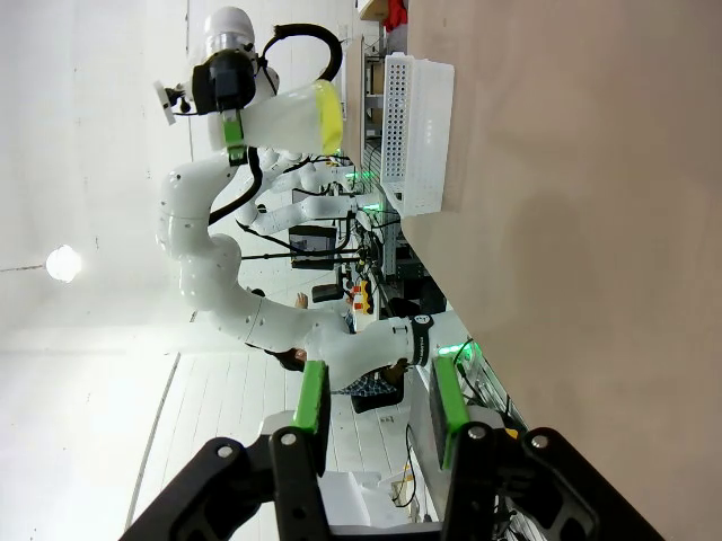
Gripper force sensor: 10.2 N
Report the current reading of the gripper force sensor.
The gripper force sensor reads 10.2 N.
What's the camera's distance to point x=575, y=282?
about 14.5 in
Determine the additional camera distance of point x=393, y=460 over point x=478, y=25.
about 83.7 in
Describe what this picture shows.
A sideways view of a workshop or lab with white robot arms, a bare table with a white perforated basket at its edge, and a black gripper in the foreground.
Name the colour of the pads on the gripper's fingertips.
Bright green
